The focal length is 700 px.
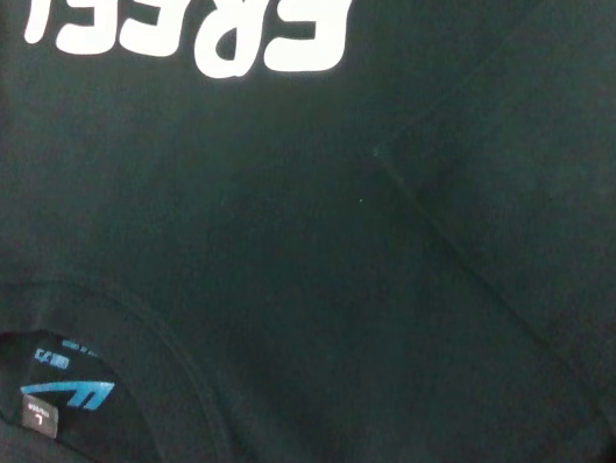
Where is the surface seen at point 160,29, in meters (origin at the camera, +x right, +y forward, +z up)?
(-0.063, 0.306, 0.087)

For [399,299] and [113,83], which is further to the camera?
[113,83]

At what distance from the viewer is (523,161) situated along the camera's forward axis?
22.3 centimetres

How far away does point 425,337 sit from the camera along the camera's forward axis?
224 mm

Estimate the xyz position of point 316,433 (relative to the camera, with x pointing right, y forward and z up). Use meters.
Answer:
(0.003, 0.233, -0.066)

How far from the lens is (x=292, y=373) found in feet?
0.79

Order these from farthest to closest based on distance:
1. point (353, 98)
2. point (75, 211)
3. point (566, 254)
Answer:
point (75, 211), point (353, 98), point (566, 254)

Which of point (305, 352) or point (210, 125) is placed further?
point (210, 125)

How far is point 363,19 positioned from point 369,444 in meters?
0.15

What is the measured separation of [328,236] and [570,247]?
0.08 m

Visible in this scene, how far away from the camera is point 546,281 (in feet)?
0.69

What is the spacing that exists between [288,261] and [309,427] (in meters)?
0.06

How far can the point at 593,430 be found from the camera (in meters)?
0.20

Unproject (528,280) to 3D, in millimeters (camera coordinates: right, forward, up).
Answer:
(67, 214, -15)

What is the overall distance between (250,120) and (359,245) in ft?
0.23

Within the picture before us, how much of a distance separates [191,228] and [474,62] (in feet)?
0.40

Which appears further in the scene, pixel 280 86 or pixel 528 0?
pixel 280 86

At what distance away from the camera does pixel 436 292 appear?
0.23 meters

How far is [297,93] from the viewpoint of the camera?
0.877ft

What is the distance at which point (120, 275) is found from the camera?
28.4 centimetres

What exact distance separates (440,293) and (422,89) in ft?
0.24

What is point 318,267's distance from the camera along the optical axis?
24.7 centimetres

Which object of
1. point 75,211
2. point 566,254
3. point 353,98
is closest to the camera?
point 566,254
